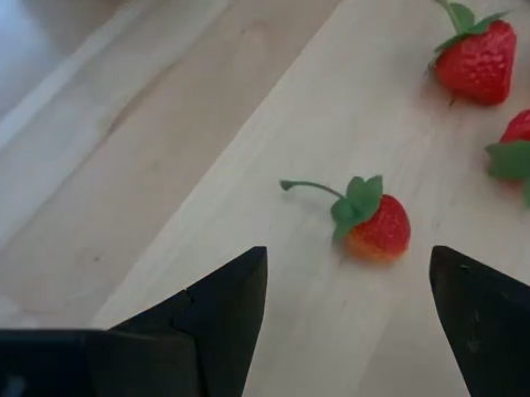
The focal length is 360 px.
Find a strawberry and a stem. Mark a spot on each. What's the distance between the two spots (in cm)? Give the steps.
Strawberry: at (369, 215), depth: about 12.8 cm
Stem: at (286, 183), depth: about 14.7 cm
Offset across the image: about 3.3 cm
Depth offset = 14.7 - 12.8 = 1.9 cm
Distance = sqrt(offset across the image^2 + depth offset^2) = sqrt(3.3^2 + 1.9^2) = 3.8 cm
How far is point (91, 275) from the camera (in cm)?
13.4
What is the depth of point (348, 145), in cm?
15.6
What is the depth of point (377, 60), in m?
0.173
